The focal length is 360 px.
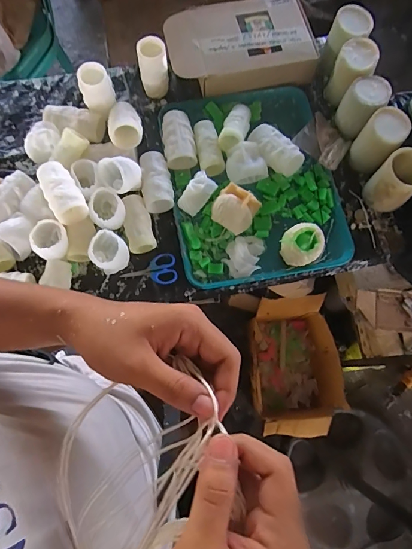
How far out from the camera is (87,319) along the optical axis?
0.882 ft

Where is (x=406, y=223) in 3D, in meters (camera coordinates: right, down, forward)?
(0.419, -0.107, 0.754)

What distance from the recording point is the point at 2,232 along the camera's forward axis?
66.9 cm

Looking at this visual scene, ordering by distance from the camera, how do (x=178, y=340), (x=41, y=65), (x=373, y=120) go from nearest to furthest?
1. (x=178, y=340)
2. (x=373, y=120)
3. (x=41, y=65)

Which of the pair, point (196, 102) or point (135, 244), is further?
point (196, 102)

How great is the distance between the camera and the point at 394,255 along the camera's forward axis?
76.5cm

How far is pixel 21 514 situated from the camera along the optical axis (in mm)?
236

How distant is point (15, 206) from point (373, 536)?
1.39 m

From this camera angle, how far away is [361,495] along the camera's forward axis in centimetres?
115.8

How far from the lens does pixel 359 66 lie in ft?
2.46

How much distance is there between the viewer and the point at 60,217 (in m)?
0.68

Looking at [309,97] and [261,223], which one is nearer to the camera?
[261,223]

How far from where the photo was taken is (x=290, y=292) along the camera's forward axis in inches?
42.90

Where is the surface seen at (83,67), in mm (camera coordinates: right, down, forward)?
(-240, -405, 706)

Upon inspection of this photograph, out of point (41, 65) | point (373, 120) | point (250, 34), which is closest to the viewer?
point (373, 120)

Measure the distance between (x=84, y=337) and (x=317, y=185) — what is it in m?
0.65

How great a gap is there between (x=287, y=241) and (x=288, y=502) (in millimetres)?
508

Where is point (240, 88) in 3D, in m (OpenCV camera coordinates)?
(0.078, -0.421, 0.816)

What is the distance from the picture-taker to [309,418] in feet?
3.74

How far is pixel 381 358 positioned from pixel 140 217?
753 mm

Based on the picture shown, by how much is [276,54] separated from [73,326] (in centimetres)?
77.8

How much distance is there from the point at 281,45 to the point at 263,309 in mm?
723
